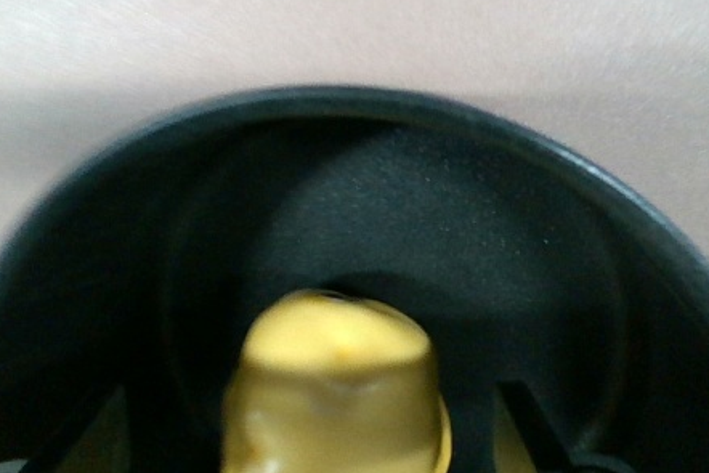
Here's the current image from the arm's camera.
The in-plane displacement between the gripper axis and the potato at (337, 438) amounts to 7 millimetres to the right and 5 millimetres down.
